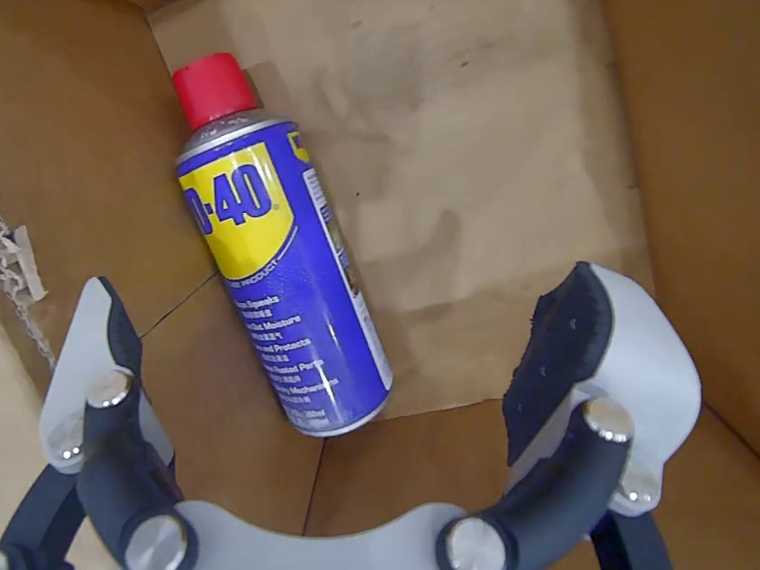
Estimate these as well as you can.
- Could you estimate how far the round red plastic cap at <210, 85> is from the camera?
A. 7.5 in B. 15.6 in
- A
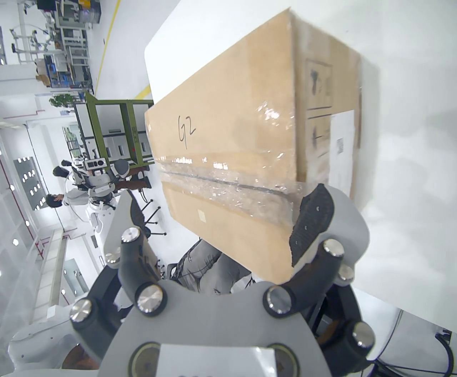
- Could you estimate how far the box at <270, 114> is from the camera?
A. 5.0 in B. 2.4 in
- A
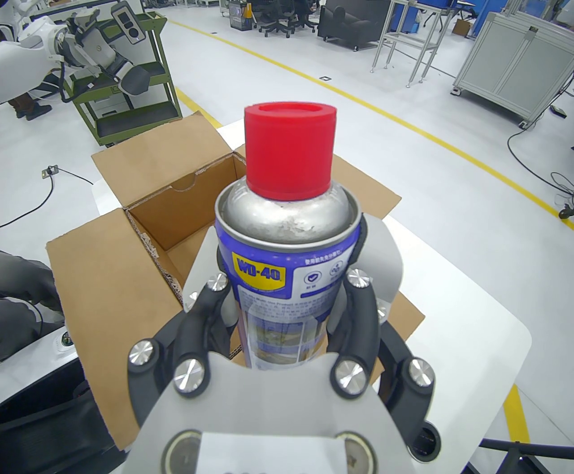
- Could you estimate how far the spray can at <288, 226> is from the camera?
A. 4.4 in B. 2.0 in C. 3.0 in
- C
